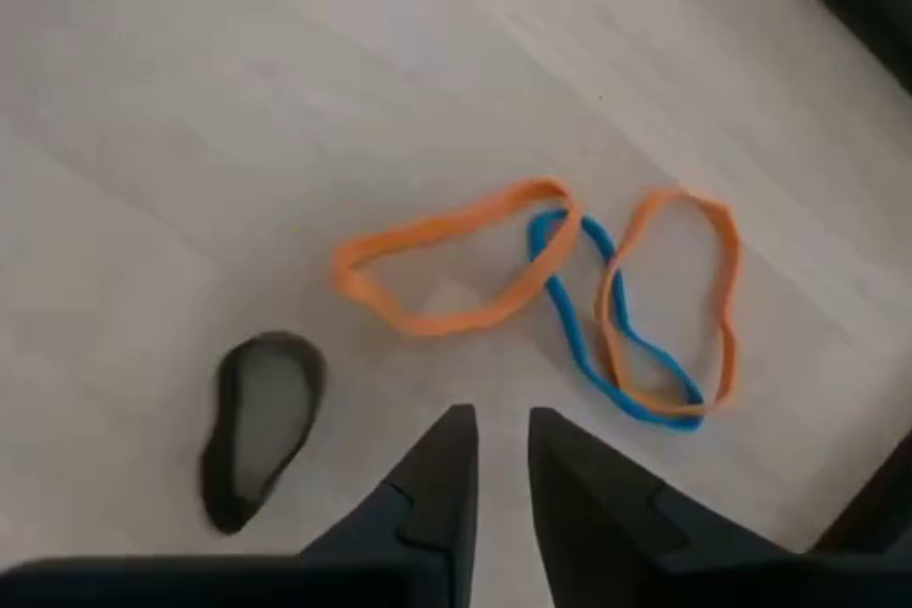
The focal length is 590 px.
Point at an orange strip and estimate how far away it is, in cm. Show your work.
Pixel: (658, 199)
Endpoints: (666, 414), (670, 190)
Apparent size = √((670 - 666)² + (414 - 190)²) = 224 px
True size ≈ 6.6 cm
Depth = focal length × true size / apparent size = 590 × 6.6 / 224 = 17.4 cm
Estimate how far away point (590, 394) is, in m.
0.176
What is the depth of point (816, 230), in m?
0.175
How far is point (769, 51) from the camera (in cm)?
16.4
